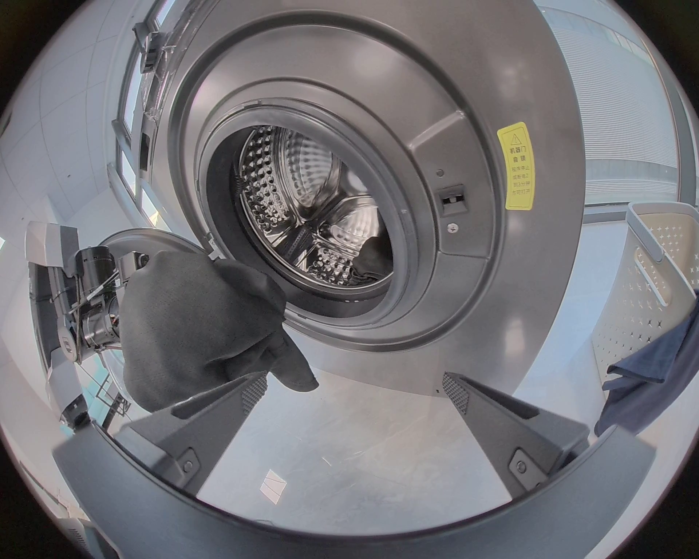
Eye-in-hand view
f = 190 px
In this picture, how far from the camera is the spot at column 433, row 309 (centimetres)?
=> 20.0
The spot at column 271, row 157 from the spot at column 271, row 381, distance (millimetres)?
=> 791
